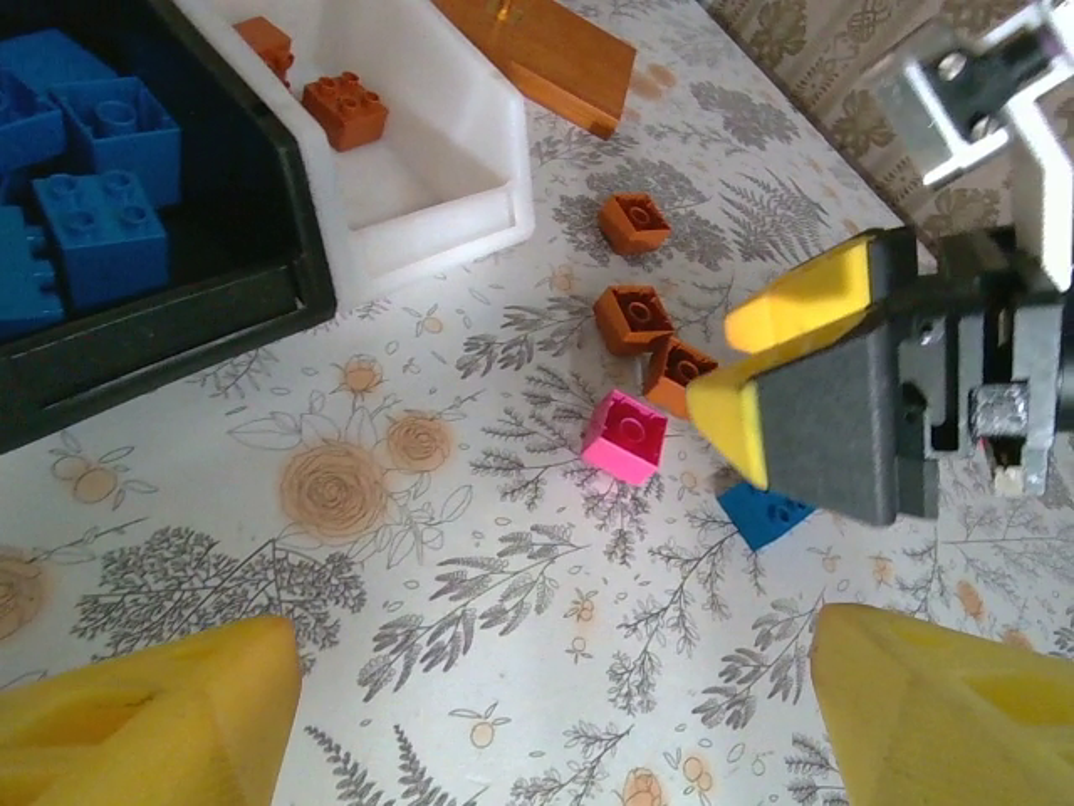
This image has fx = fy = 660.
Comparing the pink brick and the blue lego at 106,227, the smaller distance from the camera belongs to the blue lego.
The breadth of the pink brick is about 3.5 cm.
Ranking the black container at 252,281 and the white container at 448,109 by depth, the farther comes out as the white container.
